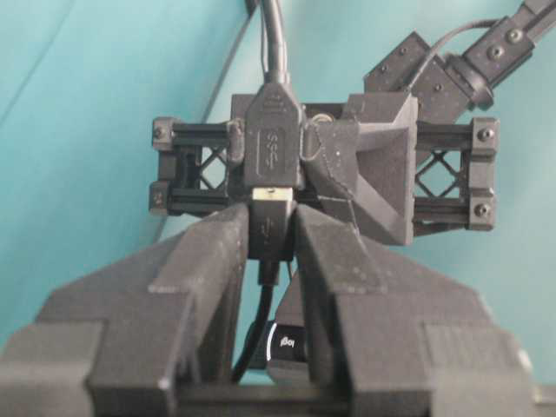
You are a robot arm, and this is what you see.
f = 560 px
(1) Taking 30 cm as the threshold, is the USB at (270, 234) beyond it from the camera?
Options: No | Yes
Solution: No
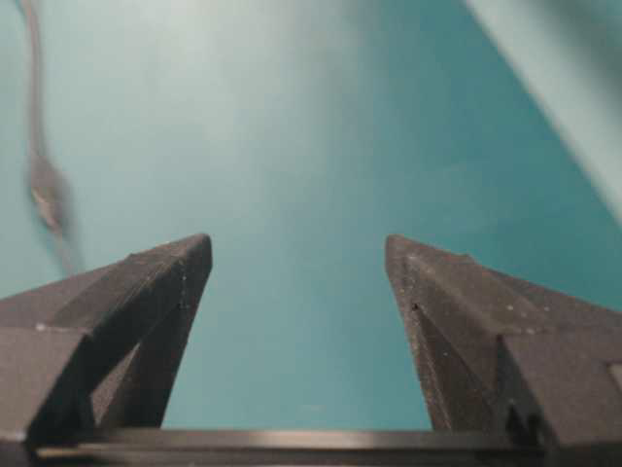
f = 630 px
(2) Taking 20 cm as the threshold, is the USB at (46, 190) beyond it from the camera?
Options: No | Yes
Solution: Yes
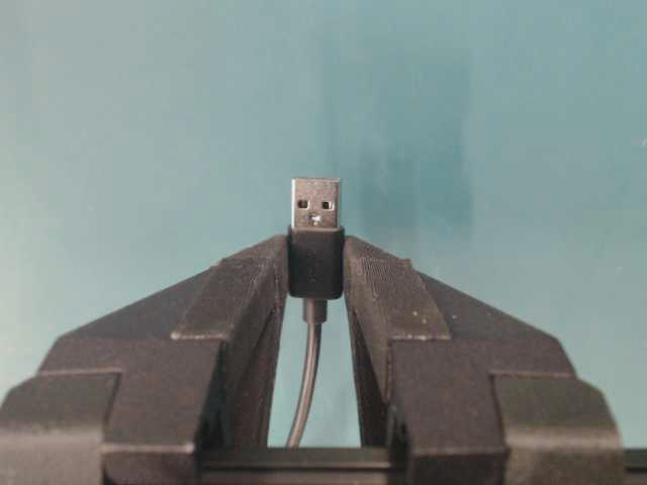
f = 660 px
(3) Taking 8 cm as the threshold, is pixel (193, 113) beyond it from the camera?
Options: Yes | No
Solution: Yes
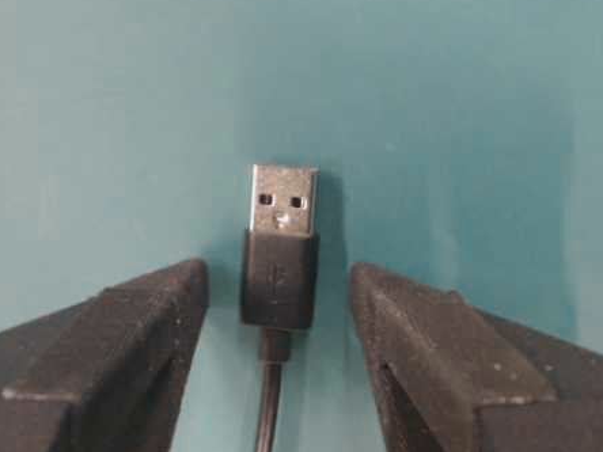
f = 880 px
(4) Taking 30 cm as the threshold, is the USB at (281, 255) beyond it from the camera?
Options: No | Yes
Solution: No
